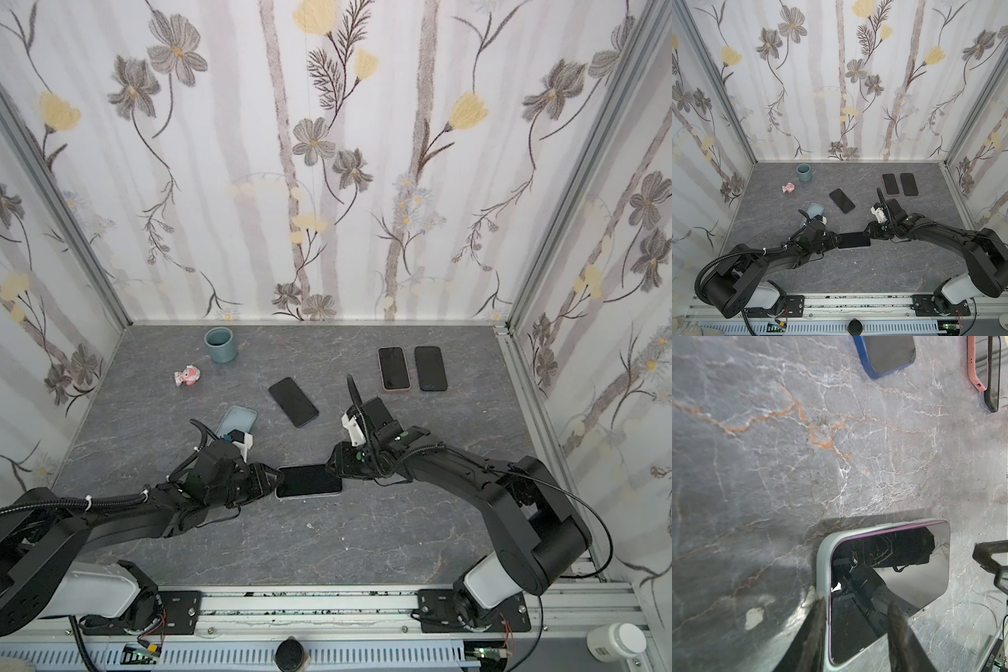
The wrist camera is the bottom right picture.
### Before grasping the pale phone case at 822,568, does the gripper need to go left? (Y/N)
Y

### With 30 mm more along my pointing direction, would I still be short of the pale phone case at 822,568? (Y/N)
N

